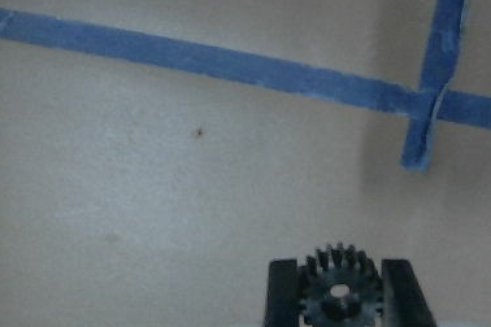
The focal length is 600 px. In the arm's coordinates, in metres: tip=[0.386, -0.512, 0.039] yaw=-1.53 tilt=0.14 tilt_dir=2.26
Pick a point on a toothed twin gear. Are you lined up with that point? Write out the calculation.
Toothed twin gear: at (339, 278)
Going straight down, the gripper lands at: (340, 301)
Offset right in the picture ≈ 0.001 m
Offset up in the picture ≈ 0.015 m
Picture right, in the arm's axes = (cos(yaw), sin(yaw)) = (cos(-1.53), sin(-1.53)) = (0.041, -0.999)
Picture up, in the arm's axes = (-sin(yaw), cos(yaw)) = (0.999, 0.041)
Move = offset right × picture right + offset up × picture up = 0.001 × (0.041, -0.999) + 0.015 × (0.999, 0.041) = (0.015, 0.000) m
New position = tip + move = (0.386, -0.512) + (0.015, 0.000) = (0.401, -0.512) m
Distance to move = √(0.015² + 0.000²) = 0.015 m
Lined up (within 0.02 m)? 0.015 < 0.02, so yes
